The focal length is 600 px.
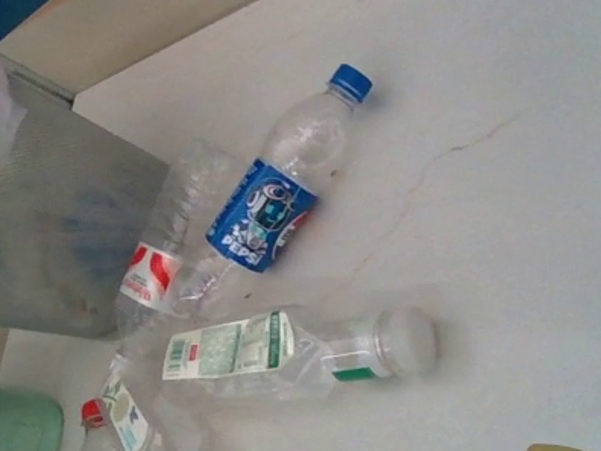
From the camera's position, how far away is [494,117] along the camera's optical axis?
408 mm

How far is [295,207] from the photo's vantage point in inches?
18.00

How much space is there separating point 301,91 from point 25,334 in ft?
1.647

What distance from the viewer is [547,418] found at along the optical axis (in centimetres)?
32.1

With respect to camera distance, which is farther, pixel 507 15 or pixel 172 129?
pixel 172 129

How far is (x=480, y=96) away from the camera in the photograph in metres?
0.422

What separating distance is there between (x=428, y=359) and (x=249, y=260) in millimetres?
161

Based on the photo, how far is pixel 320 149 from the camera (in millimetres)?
468

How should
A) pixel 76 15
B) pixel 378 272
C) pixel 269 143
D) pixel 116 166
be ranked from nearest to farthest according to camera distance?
pixel 378 272 < pixel 269 143 < pixel 116 166 < pixel 76 15

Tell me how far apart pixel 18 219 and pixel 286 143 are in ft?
0.739

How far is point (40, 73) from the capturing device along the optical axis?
907mm

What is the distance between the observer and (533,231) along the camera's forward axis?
1.193 ft

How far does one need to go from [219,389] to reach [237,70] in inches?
14.02

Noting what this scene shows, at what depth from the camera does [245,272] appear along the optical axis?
475 millimetres

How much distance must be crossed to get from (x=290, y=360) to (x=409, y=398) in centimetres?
7.8

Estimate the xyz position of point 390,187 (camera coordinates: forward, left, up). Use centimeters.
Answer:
(44.4, -6.5, 2.7)

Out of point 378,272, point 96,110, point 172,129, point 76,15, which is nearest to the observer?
point 378,272

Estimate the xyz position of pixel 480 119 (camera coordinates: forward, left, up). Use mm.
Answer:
(415, -119, 71)

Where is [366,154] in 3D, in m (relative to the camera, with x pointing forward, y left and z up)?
(0.471, -0.050, 0.055)

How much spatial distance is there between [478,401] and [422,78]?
240 mm

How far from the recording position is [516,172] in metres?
0.384

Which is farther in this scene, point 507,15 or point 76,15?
point 76,15

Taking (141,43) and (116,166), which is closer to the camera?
(116,166)
